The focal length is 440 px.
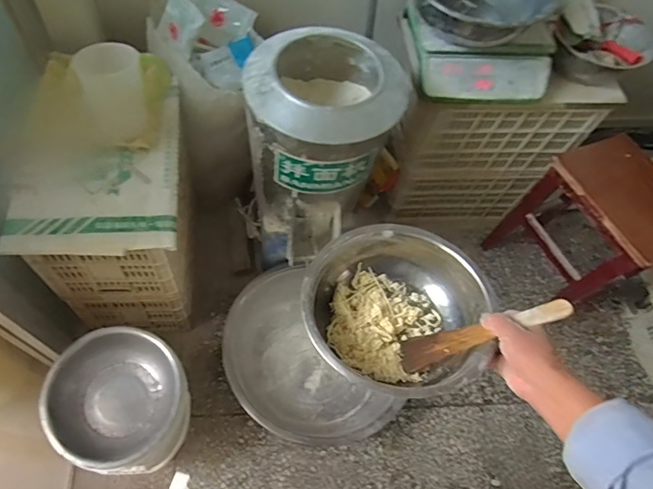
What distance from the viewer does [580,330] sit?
5.406ft

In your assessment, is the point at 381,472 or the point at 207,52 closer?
the point at 207,52

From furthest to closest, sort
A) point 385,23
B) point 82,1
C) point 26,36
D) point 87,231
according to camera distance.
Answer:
point 385,23 > point 82,1 > point 26,36 > point 87,231

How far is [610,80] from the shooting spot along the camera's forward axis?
1277 mm

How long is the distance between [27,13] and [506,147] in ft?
4.412

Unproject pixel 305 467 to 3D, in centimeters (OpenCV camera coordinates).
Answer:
(-6.7, 65.2, 123.7)

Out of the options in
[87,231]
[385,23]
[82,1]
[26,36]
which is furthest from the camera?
[385,23]

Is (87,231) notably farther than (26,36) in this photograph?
No

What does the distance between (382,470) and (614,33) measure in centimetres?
136.2

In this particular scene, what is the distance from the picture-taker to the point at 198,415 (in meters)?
1.252

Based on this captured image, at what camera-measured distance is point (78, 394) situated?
915 millimetres

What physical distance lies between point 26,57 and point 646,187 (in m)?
1.643

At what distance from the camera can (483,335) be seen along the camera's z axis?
1.814 ft

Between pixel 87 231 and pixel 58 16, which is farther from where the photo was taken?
pixel 58 16

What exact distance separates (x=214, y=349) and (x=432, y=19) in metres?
1.081

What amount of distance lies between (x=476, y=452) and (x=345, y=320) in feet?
3.291

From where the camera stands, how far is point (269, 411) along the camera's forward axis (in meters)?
1.277

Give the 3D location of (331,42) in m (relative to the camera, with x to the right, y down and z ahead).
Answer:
(0.001, -0.479, 1.092)

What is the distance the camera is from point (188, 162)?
1.416m

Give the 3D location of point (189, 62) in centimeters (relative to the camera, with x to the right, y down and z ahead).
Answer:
(-35.8, -46.5, 111.7)

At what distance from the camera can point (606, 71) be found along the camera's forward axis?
125.6 centimetres

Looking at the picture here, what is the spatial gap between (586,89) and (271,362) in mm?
1157

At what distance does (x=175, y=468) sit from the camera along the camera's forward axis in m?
1.146
